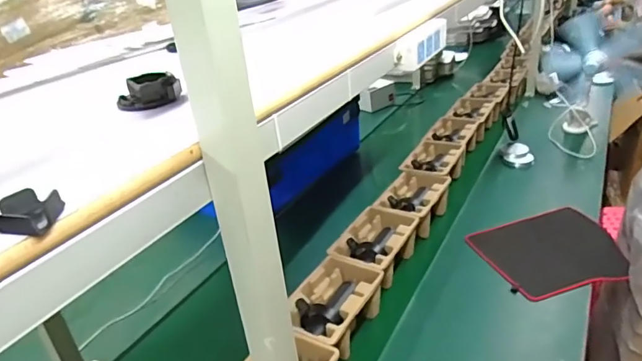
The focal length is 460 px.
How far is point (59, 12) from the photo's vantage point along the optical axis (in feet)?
4.93

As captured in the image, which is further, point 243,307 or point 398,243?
point 398,243

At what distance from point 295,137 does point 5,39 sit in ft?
3.05

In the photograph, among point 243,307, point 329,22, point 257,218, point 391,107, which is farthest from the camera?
point 391,107

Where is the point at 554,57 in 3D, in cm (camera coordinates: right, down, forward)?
(100.1, -52.8, 198.6)

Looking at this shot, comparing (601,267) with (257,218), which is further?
(601,267)

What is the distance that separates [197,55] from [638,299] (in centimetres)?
102.9

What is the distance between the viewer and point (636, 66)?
202.7cm

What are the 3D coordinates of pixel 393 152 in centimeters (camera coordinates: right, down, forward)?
(34.3, -13.0, 217.8)

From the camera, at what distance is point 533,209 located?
4.765 ft

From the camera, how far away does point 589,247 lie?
1.17 meters

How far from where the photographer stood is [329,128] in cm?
152.6

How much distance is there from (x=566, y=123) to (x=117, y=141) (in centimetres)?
165.0

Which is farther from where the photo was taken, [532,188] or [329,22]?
[532,188]

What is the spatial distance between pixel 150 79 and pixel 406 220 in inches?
31.87

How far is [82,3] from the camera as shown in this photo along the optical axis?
1544 millimetres

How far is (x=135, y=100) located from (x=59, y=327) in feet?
1.89

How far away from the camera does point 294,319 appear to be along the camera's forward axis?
923mm

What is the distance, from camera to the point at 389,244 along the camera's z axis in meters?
1.07

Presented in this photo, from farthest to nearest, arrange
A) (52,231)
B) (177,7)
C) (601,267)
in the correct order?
(601,267) → (177,7) → (52,231)

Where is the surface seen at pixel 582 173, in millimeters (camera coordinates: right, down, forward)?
(822, -22, 1453)

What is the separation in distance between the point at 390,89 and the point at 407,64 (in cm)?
135.0

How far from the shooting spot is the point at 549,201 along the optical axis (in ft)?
4.79
